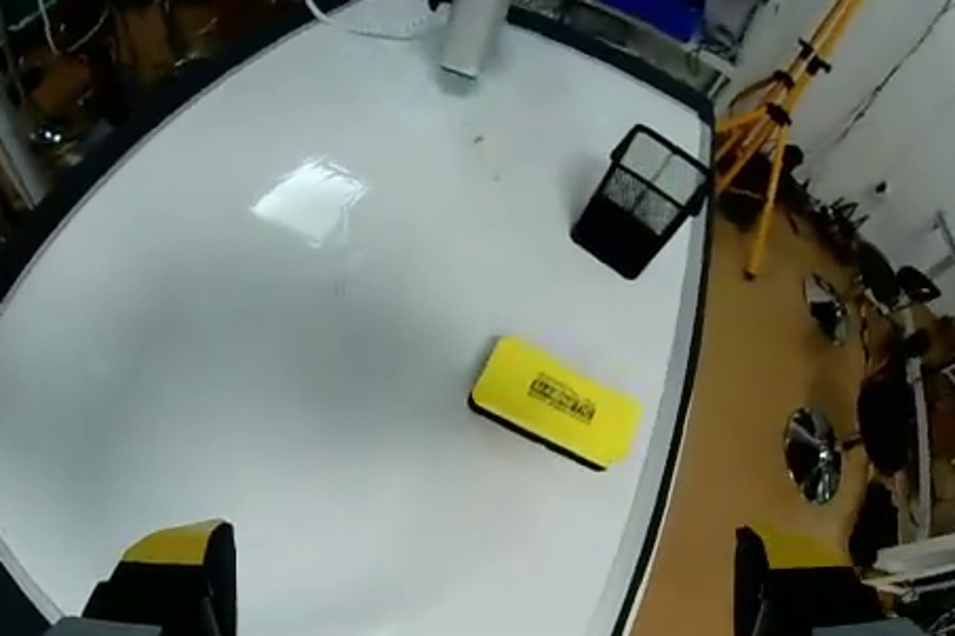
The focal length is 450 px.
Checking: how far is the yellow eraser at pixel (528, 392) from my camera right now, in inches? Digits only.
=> 11.2
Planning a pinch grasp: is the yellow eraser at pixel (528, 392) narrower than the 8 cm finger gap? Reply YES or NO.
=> YES
